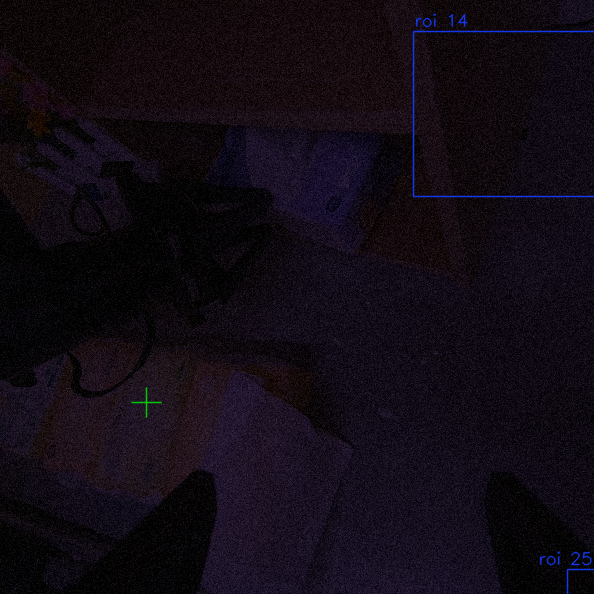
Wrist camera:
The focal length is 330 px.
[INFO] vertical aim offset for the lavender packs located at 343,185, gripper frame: 2in up
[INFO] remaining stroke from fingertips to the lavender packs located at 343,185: 8in
